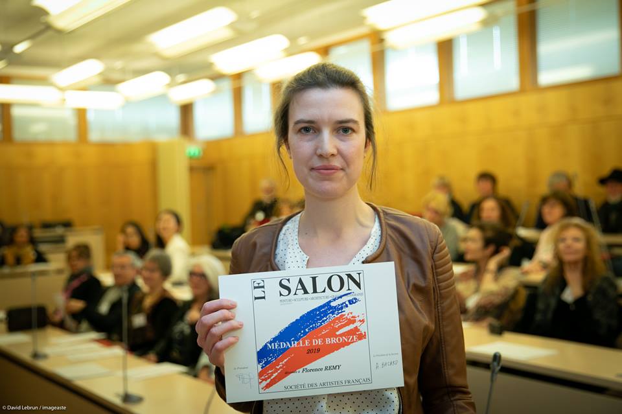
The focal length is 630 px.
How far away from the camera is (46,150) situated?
41.2 feet

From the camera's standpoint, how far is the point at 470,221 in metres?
8.60

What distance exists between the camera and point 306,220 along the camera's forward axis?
1.46 m

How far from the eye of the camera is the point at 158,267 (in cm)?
459

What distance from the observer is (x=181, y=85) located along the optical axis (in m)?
9.07

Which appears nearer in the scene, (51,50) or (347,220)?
(347,220)

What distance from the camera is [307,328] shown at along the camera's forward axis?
1312 millimetres

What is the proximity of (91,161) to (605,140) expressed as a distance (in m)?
9.71

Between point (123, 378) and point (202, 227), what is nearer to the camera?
point (123, 378)

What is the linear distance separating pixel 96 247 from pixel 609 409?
31.5ft

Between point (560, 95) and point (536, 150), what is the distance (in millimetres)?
792

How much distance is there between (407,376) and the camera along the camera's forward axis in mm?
1313

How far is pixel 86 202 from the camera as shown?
12.9 meters

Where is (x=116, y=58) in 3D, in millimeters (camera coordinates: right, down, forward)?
(-3256, -2490, 10531)

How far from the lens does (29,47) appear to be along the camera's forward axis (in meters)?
7.73

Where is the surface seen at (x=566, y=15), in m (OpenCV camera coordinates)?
(3.27, -2.46, 8.04)

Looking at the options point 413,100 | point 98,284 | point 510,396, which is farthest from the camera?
point 413,100

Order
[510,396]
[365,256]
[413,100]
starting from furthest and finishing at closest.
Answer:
[413,100]
[510,396]
[365,256]

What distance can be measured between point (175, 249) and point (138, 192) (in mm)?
6030

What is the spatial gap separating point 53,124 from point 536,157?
30.6 ft

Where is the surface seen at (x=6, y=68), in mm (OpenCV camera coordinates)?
(-4574, -2085, 9438)

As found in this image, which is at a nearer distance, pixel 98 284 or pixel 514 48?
pixel 98 284

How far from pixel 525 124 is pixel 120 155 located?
8.22 meters
